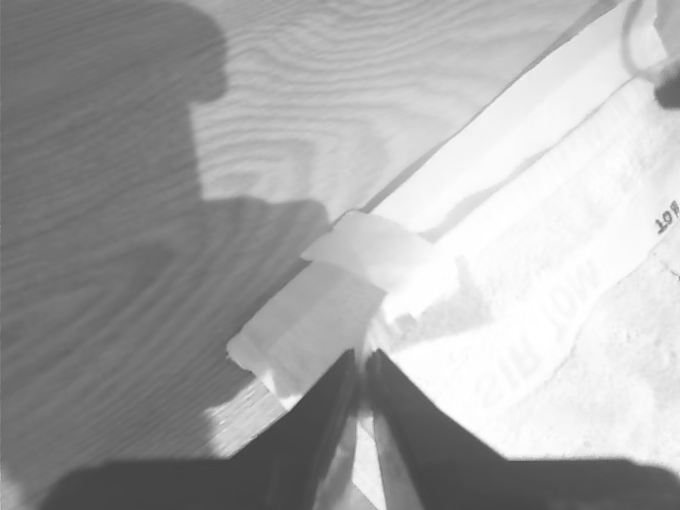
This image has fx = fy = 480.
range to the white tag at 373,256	15.6 cm
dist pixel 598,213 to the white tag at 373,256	11.2 cm
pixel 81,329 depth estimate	15.4 cm
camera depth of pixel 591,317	20.4 cm
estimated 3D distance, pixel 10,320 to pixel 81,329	2.0 cm
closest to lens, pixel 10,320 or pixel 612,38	Pixel 10,320
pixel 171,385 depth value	16.2 cm
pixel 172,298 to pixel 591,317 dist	16.8 cm
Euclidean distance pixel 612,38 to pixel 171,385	23.1 cm
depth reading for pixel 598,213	20.6 cm
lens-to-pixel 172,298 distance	16.2 cm
